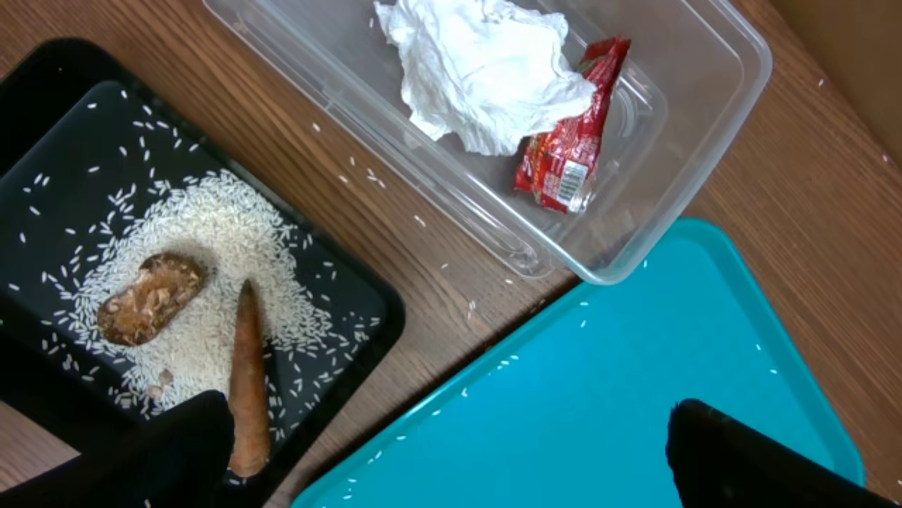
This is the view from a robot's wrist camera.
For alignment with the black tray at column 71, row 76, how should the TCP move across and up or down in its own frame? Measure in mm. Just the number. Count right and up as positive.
(-243, 47)
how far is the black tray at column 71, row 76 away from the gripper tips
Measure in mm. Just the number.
342
